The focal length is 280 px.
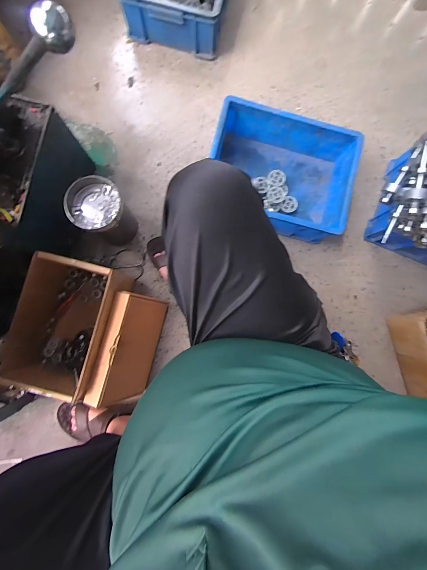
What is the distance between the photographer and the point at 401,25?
1031 mm

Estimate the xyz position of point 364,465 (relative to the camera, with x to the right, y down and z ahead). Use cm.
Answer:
(10.0, 11.9, 18.5)

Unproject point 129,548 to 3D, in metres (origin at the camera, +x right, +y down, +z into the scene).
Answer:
(-0.079, 0.248, 0.264)

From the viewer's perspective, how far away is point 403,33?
1.035 meters

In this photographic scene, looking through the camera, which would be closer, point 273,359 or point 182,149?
point 273,359

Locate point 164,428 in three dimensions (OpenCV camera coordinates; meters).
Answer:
(-0.055, 0.161, 0.315)

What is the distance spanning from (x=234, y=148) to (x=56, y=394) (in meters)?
0.861

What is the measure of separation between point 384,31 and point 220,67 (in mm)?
654

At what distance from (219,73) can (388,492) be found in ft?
3.702

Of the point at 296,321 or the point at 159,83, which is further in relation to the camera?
the point at 159,83

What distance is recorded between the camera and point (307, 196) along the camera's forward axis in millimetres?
897

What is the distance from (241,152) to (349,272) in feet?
1.714

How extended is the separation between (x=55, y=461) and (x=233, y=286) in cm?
40.7

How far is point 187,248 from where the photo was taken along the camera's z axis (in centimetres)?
37.0

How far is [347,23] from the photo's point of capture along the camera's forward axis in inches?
41.04

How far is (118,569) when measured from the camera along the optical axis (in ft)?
0.862

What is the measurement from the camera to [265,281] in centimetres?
38.8

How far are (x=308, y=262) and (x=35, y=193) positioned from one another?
0.760 meters

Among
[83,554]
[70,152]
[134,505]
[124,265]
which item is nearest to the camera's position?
[134,505]

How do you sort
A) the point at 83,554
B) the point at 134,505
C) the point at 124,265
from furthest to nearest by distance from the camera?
the point at 124,265
the point at 83,554
the point at 134,505

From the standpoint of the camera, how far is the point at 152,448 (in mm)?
312

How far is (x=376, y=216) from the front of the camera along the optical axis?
2.947ft

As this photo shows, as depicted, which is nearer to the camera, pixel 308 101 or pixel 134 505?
pixel 134 505
